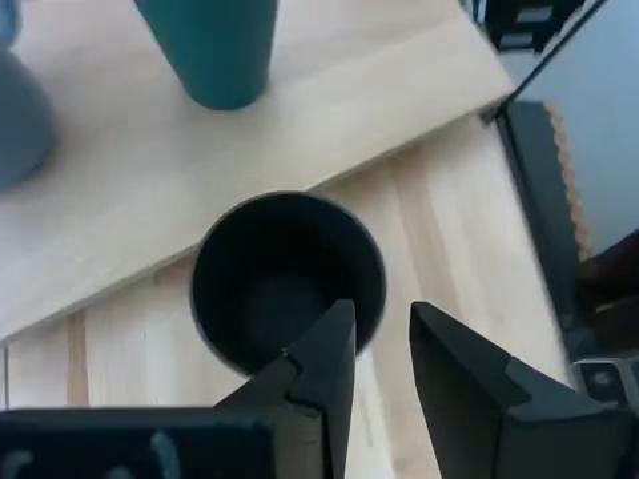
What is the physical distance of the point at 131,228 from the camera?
0.253 metres

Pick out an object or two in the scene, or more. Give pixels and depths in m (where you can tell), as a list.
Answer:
- black cup (289, 285)
- pale shelf (116, 188): 0.258 m
- teal cup (214, 47): 0.217 m

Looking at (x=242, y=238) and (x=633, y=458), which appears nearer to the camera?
(x=633, y=458)

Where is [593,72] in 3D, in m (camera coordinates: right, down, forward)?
(0.891, -0.545, 1.348)

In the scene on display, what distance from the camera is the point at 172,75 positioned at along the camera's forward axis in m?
0.282

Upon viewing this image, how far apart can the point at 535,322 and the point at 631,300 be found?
2.806 feet

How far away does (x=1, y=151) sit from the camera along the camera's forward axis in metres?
0.222

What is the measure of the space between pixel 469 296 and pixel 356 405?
111 millimetres

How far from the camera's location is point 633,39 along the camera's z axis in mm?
1407

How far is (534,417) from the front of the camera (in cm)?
5.1

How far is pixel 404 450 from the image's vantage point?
27.5cm

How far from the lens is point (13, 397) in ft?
0.869

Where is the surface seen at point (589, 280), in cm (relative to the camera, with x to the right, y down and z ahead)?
(68.0, 10.2, 104.3)

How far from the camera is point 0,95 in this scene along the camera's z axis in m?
0.205

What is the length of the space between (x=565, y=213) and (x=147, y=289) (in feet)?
4.064

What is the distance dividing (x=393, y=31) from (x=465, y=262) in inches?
6.88

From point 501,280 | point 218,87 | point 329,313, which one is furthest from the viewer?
point 501,280

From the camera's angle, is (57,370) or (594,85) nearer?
(57,370)
